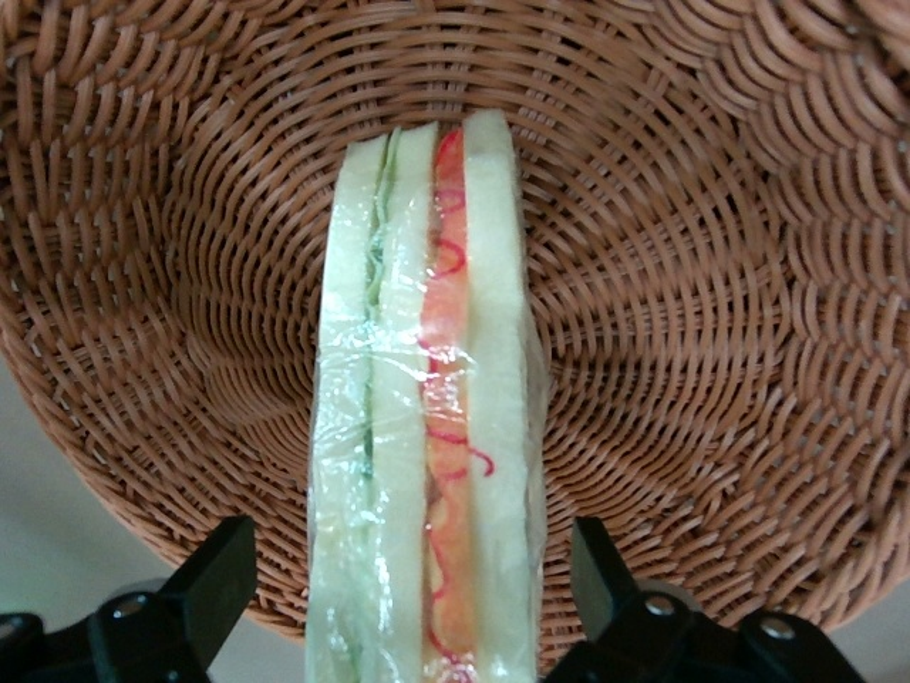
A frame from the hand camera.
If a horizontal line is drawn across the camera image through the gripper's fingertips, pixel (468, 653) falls below it.
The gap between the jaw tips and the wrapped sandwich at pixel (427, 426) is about 2 in.
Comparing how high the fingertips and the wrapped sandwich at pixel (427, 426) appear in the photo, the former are lower.
